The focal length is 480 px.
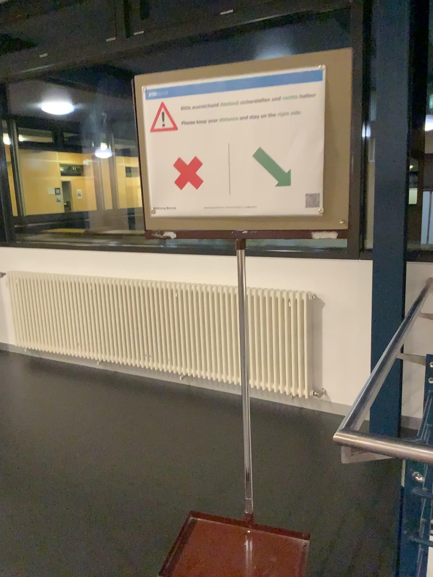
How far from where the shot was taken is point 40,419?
3.33 metres

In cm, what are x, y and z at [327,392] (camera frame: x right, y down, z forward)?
(77, 76, 332)

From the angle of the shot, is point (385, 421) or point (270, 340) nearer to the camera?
point (385, 421)

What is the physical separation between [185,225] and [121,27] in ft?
9.91

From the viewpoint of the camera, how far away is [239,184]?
1.09m

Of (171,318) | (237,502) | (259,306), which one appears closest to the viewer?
(237,502)

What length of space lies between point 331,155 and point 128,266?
3108mm

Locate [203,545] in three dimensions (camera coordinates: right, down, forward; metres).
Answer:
(-0.03, 0.66, 1.20)

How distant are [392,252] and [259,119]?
185 centimetres

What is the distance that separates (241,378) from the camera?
3340 millimetres

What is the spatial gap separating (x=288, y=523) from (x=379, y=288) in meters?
1.35

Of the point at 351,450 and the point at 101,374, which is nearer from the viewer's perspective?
the point at 351,450

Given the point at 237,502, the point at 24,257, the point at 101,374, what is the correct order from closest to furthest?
the point at 237,502 < the point at 101,374 < the point at 24,257

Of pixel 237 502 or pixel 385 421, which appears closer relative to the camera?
pixel 237 502

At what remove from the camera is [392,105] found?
2.59 meters

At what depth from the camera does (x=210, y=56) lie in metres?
3.30

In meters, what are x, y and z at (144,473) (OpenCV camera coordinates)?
(-0.39, 1.05, 2.65)

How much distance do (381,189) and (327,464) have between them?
1551mm

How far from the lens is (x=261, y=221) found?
109 cm

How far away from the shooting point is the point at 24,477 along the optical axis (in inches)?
104

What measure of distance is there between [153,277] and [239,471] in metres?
1.69

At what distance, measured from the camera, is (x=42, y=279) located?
14.3 feet

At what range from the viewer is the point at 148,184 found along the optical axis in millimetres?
1162
